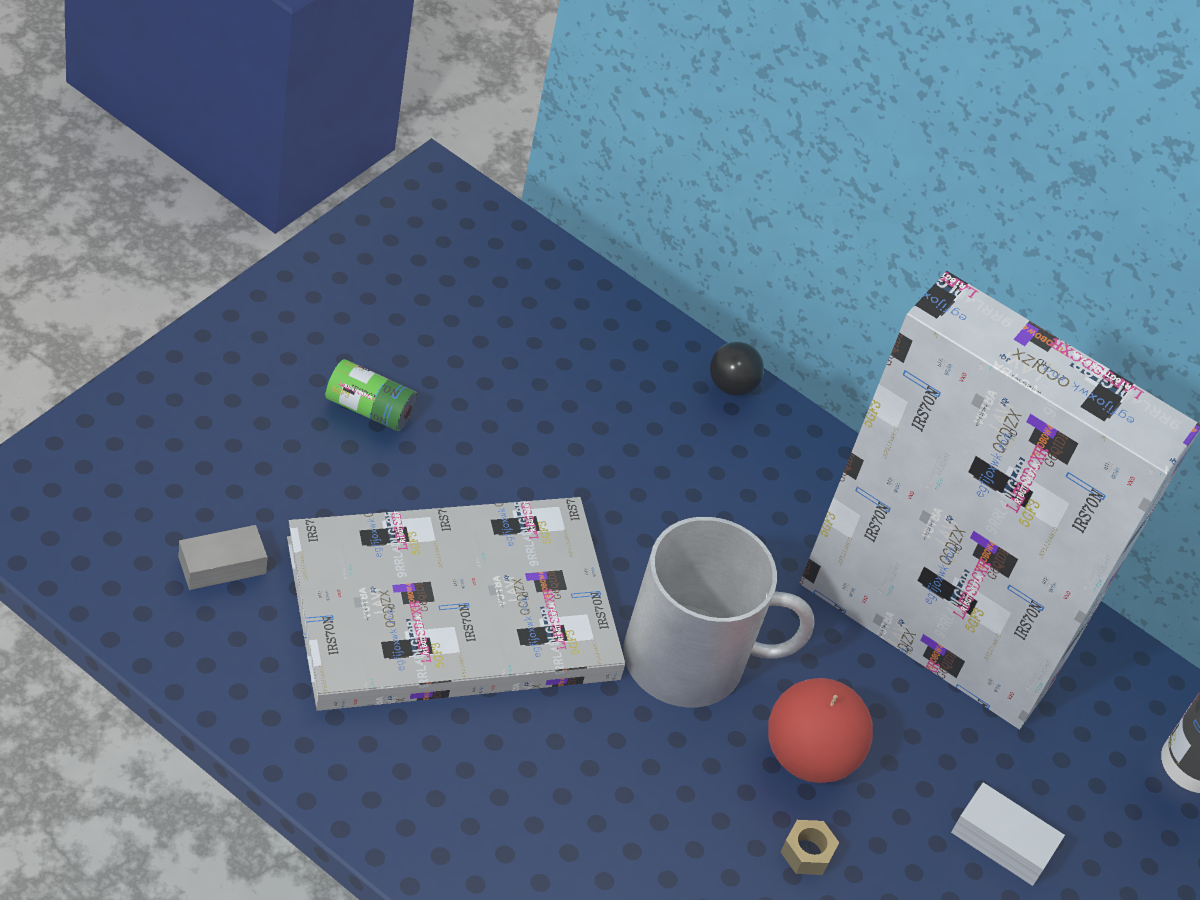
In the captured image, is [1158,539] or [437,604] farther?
[1158,539]

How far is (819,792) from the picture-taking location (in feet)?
5.14

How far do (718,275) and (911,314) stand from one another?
24.44 inches

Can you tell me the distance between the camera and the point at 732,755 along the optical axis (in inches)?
61.95

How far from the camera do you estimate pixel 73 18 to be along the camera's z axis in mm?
3102

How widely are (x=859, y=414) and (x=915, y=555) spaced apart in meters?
0.47

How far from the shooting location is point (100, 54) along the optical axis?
3110 millimetres

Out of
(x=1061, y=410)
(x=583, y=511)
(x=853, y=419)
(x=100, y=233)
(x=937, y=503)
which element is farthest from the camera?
(x=100, y=233)

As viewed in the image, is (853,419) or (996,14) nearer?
(996,14)

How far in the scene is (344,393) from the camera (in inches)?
66.57

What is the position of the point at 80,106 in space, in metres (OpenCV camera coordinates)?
(-0.735, -0.486, 3.186)

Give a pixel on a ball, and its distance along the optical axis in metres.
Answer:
(737,368), 1.754 metres

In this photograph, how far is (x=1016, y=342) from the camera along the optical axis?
1.45 m

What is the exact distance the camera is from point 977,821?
154.5 centimetres

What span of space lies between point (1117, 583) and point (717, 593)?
494 mm

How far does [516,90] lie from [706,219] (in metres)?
1.39

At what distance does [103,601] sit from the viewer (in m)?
1.57

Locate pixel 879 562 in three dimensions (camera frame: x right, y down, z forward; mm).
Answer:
(200, 80, 1609)

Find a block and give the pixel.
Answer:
(1007,833)
